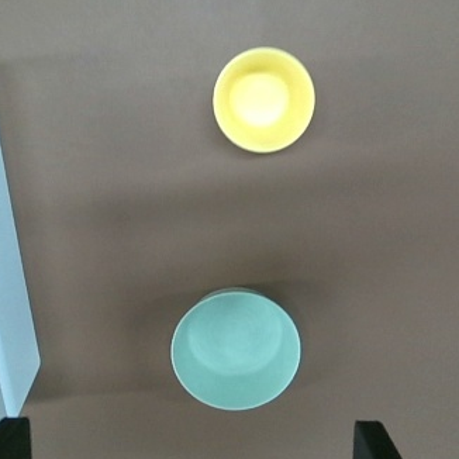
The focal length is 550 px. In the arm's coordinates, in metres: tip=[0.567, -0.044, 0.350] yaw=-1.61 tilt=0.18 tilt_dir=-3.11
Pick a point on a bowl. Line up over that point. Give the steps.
Bowl: at (235, 349)
Going straight down, the gripper lands at: (213, 187)
Gap right in the image ≈ 0.018 m
Gap up in the image ≈ -0.168 m
Image right, in the arm's axes = (cos(yaw), sin(yaw)) = (cos(-1.61), sin(-1.61)) = (-0.039, -0.999)
Image up, in the arm's axes = (-sin(yaw), cos(yaw)) = (0.999, -0.039)
Move = gap right × image right + gap up × image up = 0.018 × (-0.039, -0.999) + (-0.168) × (0.999, -0.039) = (-0.169, -0.011) m
Target = tip + move = (0.567, -0.044) + (-0.169, -0.011) = (0.398, -0.055) m
Distance to move = √((-0.169)² + (-0.011)²) = 0.169 m
Lined up already (within 0.02 m)? 0.169 ≥ 0.02, so no
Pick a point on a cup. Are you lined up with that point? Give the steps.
Cup: at (263, 100)
Going straight down, the gripper lands at: (213, 187)
Gap right in the image ≈ 0.046 m
Gap up in the image ≈ 0.079 m
Image right, in the arm's axes = (cos(yaw), sin(yaw)) = (cos(-1.61), sin(-1.61)) = (-0.039, -0.999)
Image up, in the arm's axes = (-sin(yaw), cos(yaw)) = (0.999, -0.039)
Move = gap right × image right + gap up × image up = 0.046 × (-0.039, -0.999) + 0.079 × (0.999, -0.039) = (0.077, -0.049) m
Target = tip + move = (0.567, -0.044) + (0.077, -0.049) = (0.644, -0.093) m
Distance to move = √(0.077² + (-0.049)²) = 0.091 m
Lined up (within 0.02 m)? 0.091 ≥ 0.02, so no
